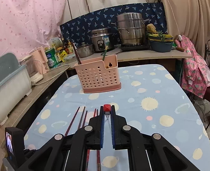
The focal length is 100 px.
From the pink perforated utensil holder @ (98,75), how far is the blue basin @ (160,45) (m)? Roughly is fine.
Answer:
around 0.60 m
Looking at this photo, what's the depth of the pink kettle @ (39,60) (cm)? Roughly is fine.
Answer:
around 68 cm
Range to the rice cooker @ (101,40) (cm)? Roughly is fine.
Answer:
around 91 cm
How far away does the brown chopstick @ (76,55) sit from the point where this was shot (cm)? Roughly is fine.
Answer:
around 43 cm
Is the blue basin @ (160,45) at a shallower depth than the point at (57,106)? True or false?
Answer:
false
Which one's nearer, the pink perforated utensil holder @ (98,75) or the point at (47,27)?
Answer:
the pink perforated utensil holder @ (98,75)
